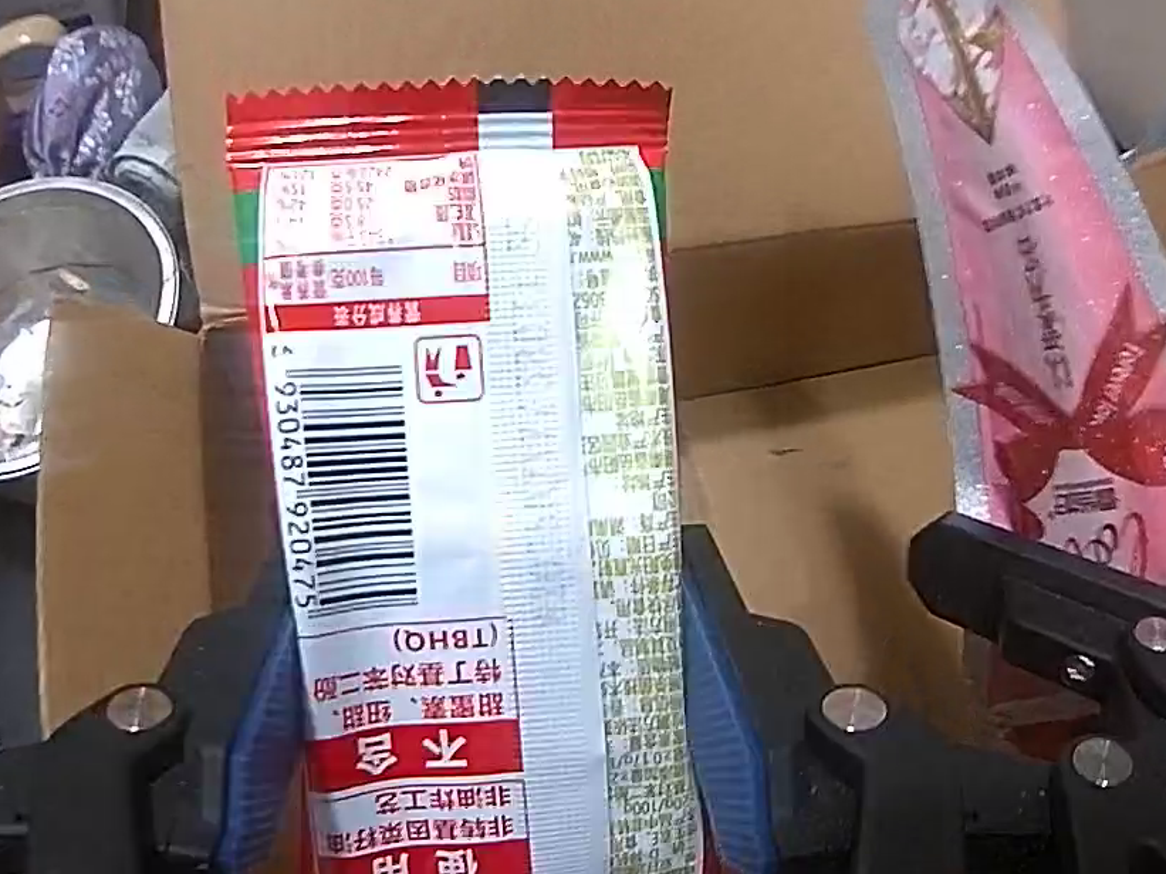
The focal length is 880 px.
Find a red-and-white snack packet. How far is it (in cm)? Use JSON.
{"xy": [470, 435], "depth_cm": 10.1}
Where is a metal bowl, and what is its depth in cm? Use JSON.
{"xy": [16, 334], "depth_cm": 24.8}
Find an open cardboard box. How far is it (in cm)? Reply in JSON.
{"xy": [804, 334], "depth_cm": 23.3}
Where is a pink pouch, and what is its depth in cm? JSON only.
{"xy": [1060, 334], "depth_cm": 10.5}
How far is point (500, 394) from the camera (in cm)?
10.2
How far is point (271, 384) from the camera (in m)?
0.099
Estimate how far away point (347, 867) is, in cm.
9.2
